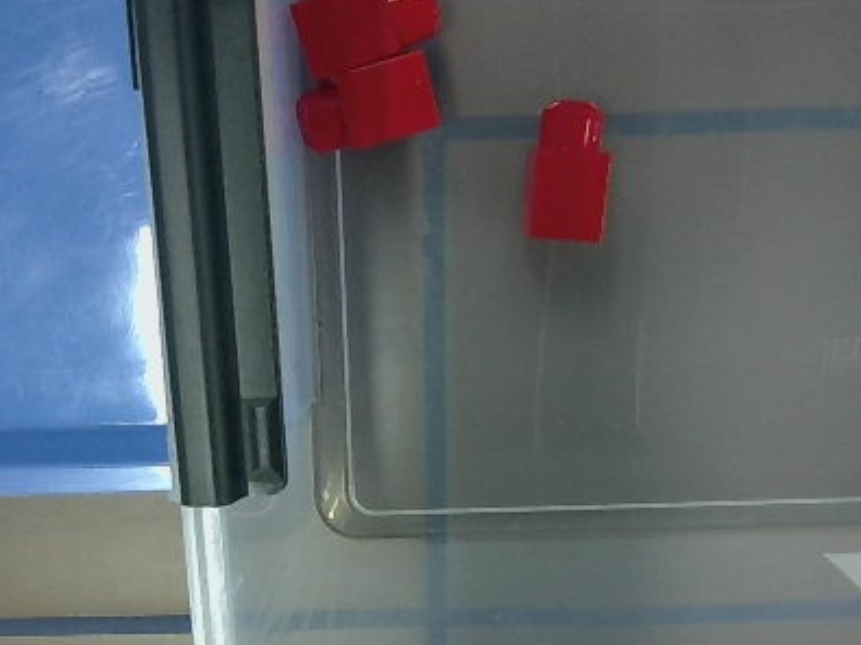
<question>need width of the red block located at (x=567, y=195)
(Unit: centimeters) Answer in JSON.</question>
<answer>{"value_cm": 3}</answer>
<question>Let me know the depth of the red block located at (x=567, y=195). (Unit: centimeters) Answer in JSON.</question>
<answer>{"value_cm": 42}</answer>
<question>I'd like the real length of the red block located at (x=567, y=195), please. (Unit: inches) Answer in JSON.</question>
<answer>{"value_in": 2}</answer>
